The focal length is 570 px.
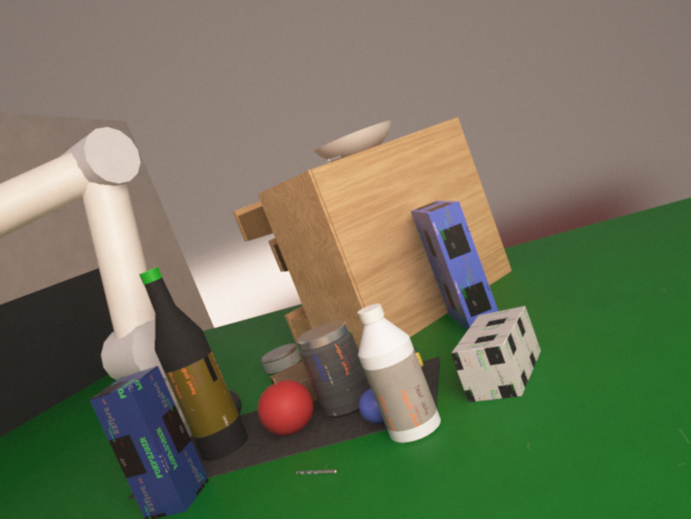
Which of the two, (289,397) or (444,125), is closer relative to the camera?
(289,397)

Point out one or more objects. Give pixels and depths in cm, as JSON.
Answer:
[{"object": "can", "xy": [281, 358], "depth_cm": 118.9}, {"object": "jar", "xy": [333, 368], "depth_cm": 82.5}, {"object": "bowl", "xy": [355, 142], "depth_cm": 113.7}, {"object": "bottle", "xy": [193, 374], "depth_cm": 85.1}]

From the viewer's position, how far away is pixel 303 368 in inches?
39.75

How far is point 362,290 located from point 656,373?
20.58 inches

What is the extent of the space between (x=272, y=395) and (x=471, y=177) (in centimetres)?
67.7

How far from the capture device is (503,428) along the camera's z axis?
64.5cm

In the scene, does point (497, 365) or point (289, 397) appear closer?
point (497, 365)

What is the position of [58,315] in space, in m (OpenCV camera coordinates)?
(-0.941, 0.183, 1.880)

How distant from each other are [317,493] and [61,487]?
1.991ft

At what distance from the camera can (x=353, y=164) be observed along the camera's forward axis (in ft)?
3.504

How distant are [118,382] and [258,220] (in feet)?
1.821

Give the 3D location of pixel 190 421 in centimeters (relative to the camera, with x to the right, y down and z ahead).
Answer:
(-23.4, 24.4, 86.6)

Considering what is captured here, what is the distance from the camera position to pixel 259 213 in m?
1.238

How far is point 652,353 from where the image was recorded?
0.683 m

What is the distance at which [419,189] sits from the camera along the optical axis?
1156 millimetres

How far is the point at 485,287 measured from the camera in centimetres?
97.2

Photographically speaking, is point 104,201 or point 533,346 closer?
point 533,346

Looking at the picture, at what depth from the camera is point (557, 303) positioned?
3.194 feet
